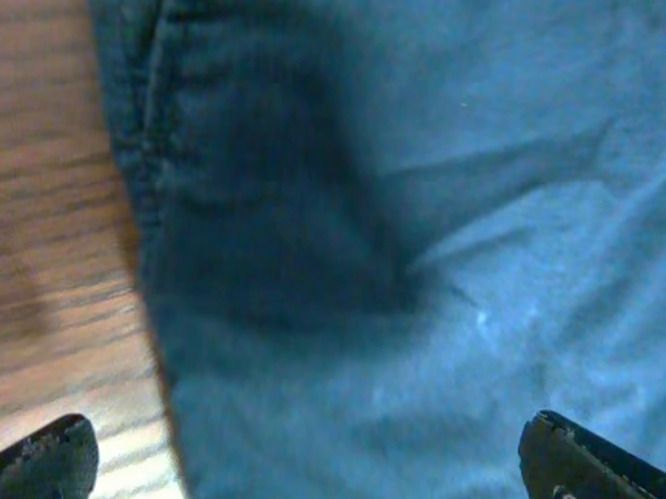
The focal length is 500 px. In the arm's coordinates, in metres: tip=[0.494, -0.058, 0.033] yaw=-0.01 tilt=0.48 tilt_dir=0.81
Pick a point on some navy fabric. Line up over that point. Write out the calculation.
Navy fabric: at (463, 176)
Going straight down, the gripper lands at: (258, 376)
Gap right in the image: about 0.057 m
Gap up in the image: about 0.053 m
Image right, in the arm's axes = (cos(yaw), sin(yaw)) = (cos(-0.01), sin(-0.01)) = (1.000, -0.010)
Image up, in the arm's axes = (-sin(yaw), cos(yaw)) = (0.010, 1.000)
Move = gap right * image right + gap up * image up = 0.057 * (1.000, -0.010) + 0.053 * (0.010, 1.000) = (0.058, 0.052) m
New position = tip + move = (0.494, -0.058) + (0.058, 0.052) = (0.552, -0.006) m
Distance to move = sqrt(0.058^2 + 0.052^2) = 0.078 m
Lined up before moving (within 0.02 m)? 0.078 >= 0.02, so no
